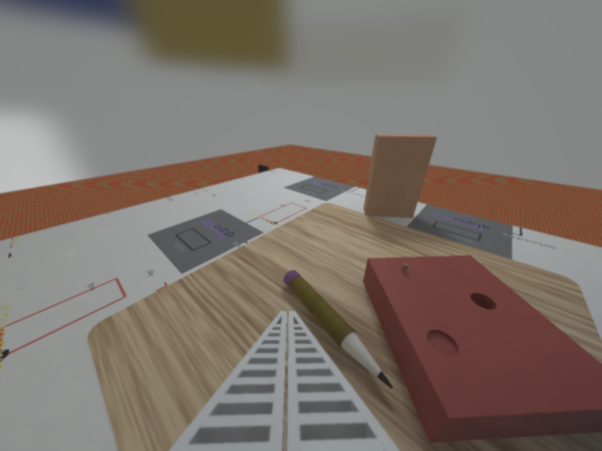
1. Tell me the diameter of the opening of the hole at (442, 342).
1.7 centimeters
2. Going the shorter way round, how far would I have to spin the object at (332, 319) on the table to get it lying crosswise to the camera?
55°
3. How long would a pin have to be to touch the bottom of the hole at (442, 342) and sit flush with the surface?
0.3 centimeters
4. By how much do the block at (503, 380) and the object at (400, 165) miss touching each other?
13.6 centimeters
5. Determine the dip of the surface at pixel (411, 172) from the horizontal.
90°
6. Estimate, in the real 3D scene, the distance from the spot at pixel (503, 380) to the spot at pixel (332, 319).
9.6 centimeters
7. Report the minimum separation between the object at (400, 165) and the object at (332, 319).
18.1 centimeters
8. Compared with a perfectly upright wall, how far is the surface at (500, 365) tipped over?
90°
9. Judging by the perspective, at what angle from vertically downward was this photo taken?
60°
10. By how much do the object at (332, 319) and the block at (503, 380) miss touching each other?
1.2 centimeters
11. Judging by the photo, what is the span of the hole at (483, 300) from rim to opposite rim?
1.5 centimeters
